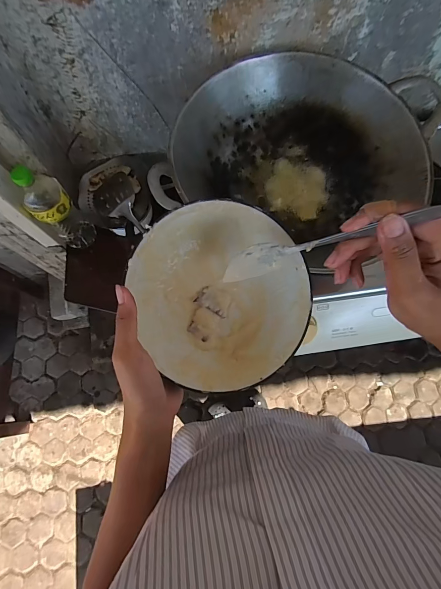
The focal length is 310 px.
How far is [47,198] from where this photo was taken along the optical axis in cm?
62.7

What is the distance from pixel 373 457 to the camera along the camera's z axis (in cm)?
25.7

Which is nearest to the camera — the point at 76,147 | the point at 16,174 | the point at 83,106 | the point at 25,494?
the point at 16,174

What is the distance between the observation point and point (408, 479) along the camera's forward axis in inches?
9.20

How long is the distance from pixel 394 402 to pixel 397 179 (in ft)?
3.767

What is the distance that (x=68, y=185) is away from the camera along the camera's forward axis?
0.695 meters

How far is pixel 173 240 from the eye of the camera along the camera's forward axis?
0.302 metres

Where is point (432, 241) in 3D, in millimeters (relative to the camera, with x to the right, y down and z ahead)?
(137, -34, 200)

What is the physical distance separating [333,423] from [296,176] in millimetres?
411

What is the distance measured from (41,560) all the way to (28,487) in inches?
10.24

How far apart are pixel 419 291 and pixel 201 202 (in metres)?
0.185

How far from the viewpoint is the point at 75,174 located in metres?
0.718

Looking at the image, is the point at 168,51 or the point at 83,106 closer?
the point at 168,51

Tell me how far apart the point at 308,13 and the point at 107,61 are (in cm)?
32.4

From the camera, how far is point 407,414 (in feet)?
4.344

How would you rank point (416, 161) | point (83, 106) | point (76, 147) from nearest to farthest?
point (416, 161), point (83, 106), point (76, 147)

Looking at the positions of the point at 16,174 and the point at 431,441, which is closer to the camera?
the point at 16,174

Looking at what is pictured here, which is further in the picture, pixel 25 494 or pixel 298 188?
pixel 25 494

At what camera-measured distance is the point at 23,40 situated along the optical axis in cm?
46.7

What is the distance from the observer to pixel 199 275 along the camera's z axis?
1.053ft

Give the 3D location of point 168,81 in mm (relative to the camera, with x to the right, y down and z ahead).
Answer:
(-92, -380, 551)

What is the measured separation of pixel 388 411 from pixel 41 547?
4.824ft

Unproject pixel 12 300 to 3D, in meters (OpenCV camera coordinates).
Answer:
(-0.804, 0.024, 1.195)
